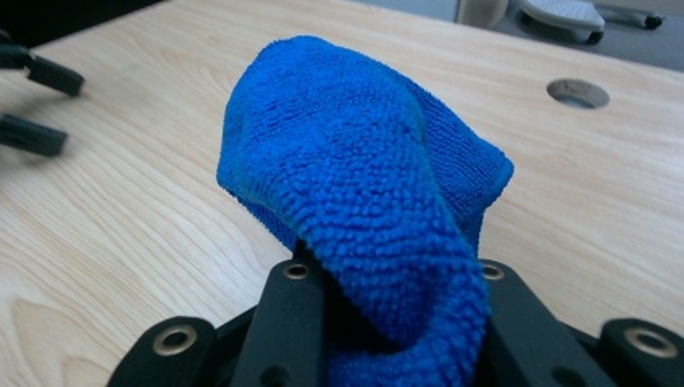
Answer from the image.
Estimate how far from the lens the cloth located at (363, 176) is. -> Approximately 0.073 m.
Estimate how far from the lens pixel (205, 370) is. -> Approximately 0.058 m.
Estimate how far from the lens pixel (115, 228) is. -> Approximately 0.229 m.
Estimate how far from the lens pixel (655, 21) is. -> Approximately 1.602 m.
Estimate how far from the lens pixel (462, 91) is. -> Approximately 0.319 m.
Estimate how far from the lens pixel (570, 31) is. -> Approximately 1.631 m.
